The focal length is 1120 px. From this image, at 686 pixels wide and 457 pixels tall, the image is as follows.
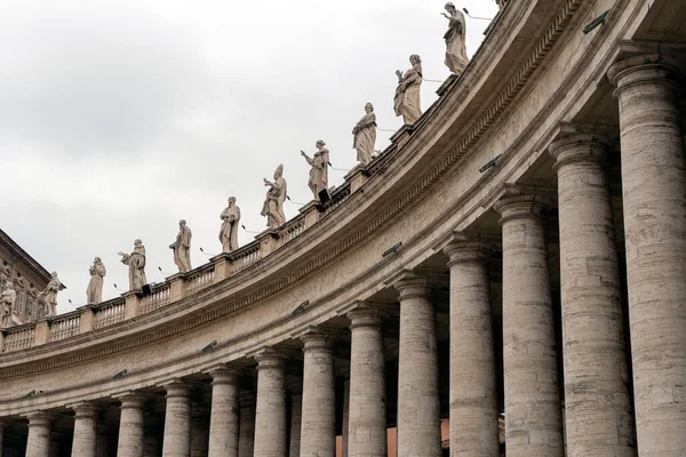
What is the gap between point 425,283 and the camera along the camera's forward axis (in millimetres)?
40969

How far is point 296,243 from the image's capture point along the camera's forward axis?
49.3 metres

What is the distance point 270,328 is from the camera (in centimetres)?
5238

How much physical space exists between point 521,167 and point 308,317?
18.9 meters

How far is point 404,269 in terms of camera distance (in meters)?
41.1

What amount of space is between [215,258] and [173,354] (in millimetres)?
5654

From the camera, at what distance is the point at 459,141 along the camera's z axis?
36.8m

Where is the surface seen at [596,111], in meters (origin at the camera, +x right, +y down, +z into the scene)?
(6.54, -3.03, 28.91)

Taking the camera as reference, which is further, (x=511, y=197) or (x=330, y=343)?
(x=330, y=343)

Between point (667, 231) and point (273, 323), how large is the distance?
29578 mm

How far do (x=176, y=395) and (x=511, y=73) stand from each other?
32549 millimetres

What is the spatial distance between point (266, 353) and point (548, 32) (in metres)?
26.3

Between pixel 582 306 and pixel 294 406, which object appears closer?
pixel 582 306

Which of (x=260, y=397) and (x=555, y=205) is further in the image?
(x=260, y=397)

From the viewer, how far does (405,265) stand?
41.2 meters

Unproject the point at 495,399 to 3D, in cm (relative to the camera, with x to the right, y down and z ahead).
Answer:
(494, 553, 3619)

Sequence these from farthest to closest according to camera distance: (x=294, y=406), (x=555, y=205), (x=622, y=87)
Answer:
(x=294, y=406) → (x=555, y=205) → (x=622, y=87)

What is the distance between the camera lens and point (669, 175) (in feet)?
83.0

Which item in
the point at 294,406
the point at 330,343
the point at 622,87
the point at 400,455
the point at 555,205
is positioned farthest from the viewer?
the point at 294,406

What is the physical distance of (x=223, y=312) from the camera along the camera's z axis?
2222 inches

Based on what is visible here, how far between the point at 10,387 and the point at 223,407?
20.1 m

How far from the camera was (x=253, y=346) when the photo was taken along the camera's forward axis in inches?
2106

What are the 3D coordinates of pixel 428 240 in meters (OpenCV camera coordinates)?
(3.01, 0.42, 39.53)
